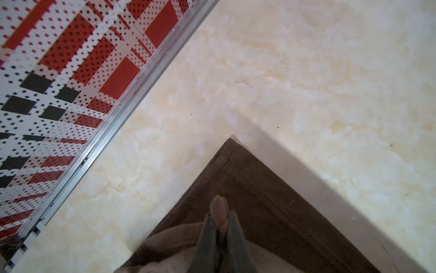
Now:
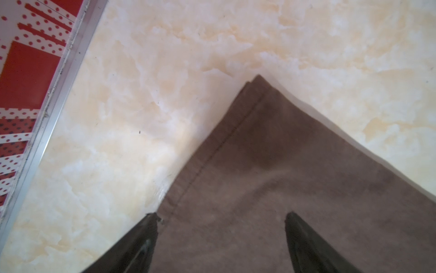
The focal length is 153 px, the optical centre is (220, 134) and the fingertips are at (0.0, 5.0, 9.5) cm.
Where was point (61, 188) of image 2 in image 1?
[131, 145]
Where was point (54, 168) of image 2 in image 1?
[130, 131]
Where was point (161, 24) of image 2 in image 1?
[214, 56]
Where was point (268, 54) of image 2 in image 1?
[273, 78]
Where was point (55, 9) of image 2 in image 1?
[149, 43]
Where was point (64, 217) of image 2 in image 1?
[127, 166]
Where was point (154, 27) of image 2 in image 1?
[210, 58]
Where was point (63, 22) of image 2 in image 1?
[149, 50]
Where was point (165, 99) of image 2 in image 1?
[210, 96]
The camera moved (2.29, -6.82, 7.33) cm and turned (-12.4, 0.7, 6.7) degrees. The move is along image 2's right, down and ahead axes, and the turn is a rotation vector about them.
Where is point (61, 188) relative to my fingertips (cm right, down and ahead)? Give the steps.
Same point in image 1: (131, 145)
Lens distortion: small
Corrected for the turn = (131, 145) rotated by (12.4, -0.7, -6.7) degrees = (128, 122)
Disparity in x = 128 - 61 = 67 px
Pixels from centre = 128 - 220 = -92 px
Depth = (focal length * move right - pixels from centre * move ahead) / disparity = (153 * 2.29 - (-92) * 7.33) / 67 = (350.37 - (-674.36)) / 67 = 1024.73 / 67 = 15.3 cm
Right of the camera ~ -16.0 cm
Down from the camera ~ 5.0 cm
Offset = (right, down, depth) - fingertips = (-16.0, 5.0, 15.3) - (0.0, 5.0, 9.5) = (-16.0, 0.0, 5.8) cm
Between the fingers? no
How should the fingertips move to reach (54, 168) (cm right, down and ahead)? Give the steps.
Same point in image 1: (130, 131)
Lens distortion: small
Corrected for the turn = (130, 131) rotated by (12.4, -0.7, -6.7) degrees = (124, 108)
Disparity in x = 124 - 54 = 70 px
Pixels from centre = 124 - 220 = -96 px
Depth = (focal length * move right - pixels from centre * move ahead) / disparity = (153 * 2.29 - (-96) * 7.33) / 70 = (350.37 - (-703.68)) / 70 = 1054.05 / 70 = 15.1 cm
Right of the camera ~ -16.4 cm
Down from the camera ~ 3.1 cm
Offset = (right, down, depth) - fingertips = (-16.4, 3.1, 15.1) - (0.0, 5.0, 9.5) = (-16.4, -1.9, 5.6) cm
Between the fingers? no
